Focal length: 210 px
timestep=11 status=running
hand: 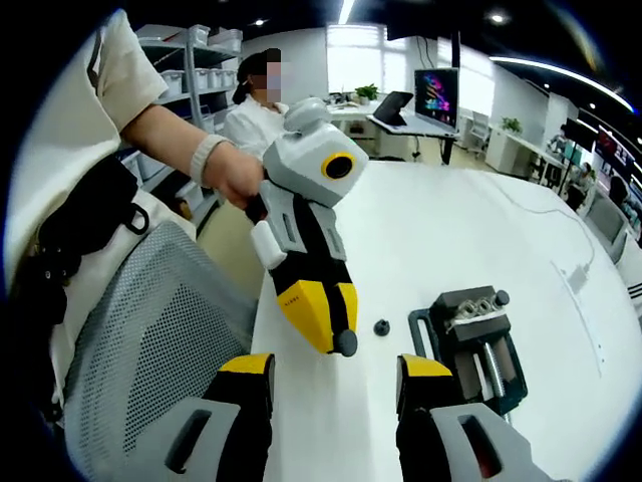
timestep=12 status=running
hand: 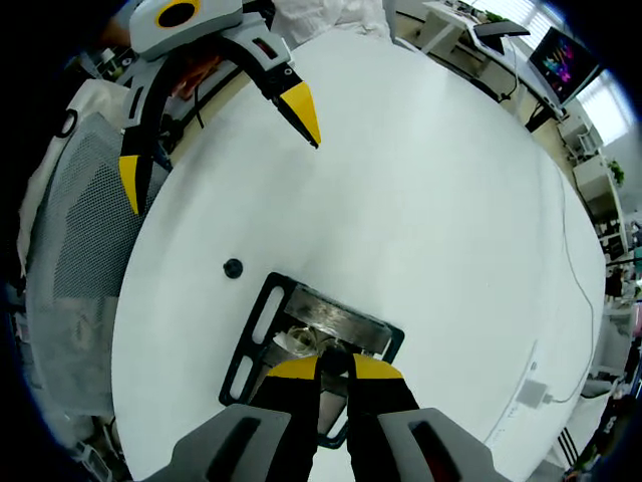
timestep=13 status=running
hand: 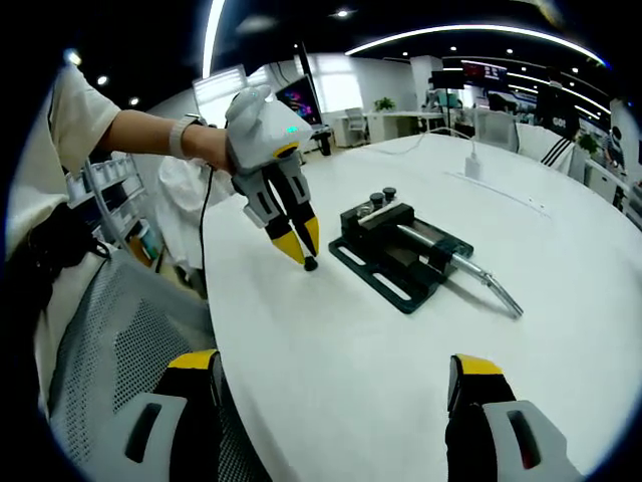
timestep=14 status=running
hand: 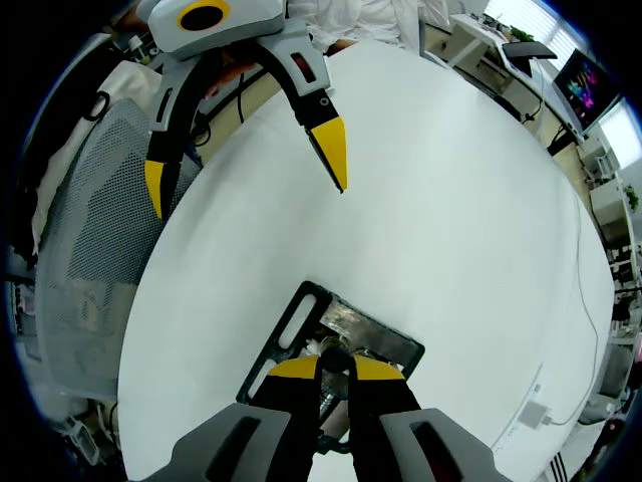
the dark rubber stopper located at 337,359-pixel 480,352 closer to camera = dark rubber stopper located at 337,359
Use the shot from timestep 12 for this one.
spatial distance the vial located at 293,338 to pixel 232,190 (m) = 0.16
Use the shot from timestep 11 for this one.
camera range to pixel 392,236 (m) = 0.34
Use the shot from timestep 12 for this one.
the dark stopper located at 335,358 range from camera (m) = 0.11
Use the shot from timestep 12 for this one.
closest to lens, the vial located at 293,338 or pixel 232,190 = vial located at 293,338
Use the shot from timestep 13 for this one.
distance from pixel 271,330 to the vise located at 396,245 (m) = 0.17
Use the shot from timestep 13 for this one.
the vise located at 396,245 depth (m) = 0.24
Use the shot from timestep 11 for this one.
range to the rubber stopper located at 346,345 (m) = 0.13
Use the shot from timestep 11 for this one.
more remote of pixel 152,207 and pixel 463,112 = pixel 463,112
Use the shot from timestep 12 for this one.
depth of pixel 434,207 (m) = 0.21
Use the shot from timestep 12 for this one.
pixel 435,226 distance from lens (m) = 0.20
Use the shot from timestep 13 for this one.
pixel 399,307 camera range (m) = 0.20
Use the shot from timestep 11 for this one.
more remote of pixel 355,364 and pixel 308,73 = pixel 308,73
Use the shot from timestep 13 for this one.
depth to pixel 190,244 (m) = 0.70
